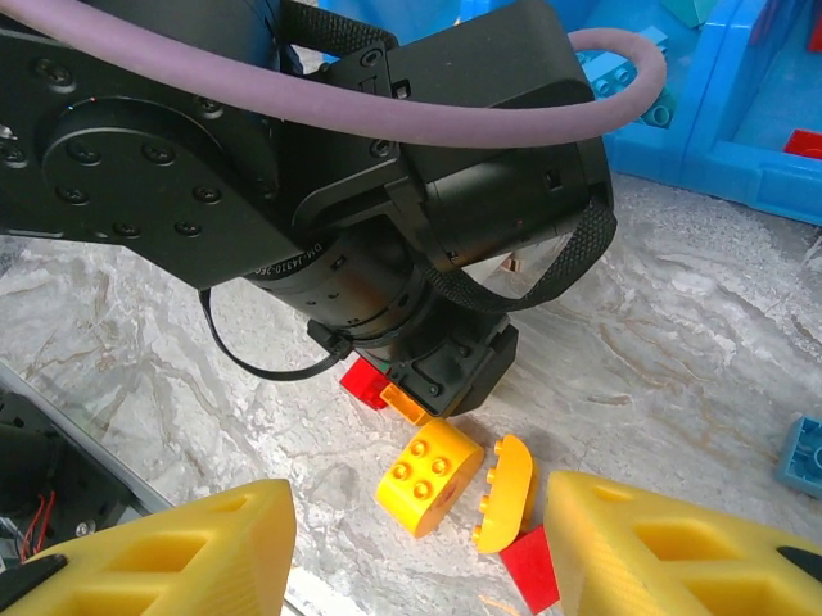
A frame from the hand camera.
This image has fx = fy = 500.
Q: Should the jaws be shifted right to match up with the blue bin near x=763, y=95?
A: Yes
Q: Please say if the blue brick near x=800, y=462 is on the left or right of the tool.
A: Right
Q: Along the gripper's pointing direction, how far is the fingertip plane from the blue brick near x=800, y=462 (millimeters)?
A: Approx. 114 millimeters
Q: If the hand keeps moving straight where it points, how far until the fingertips are level with the blue bin near x=763, y=95 (millimeters)?
A: Approx. 308 millimeters
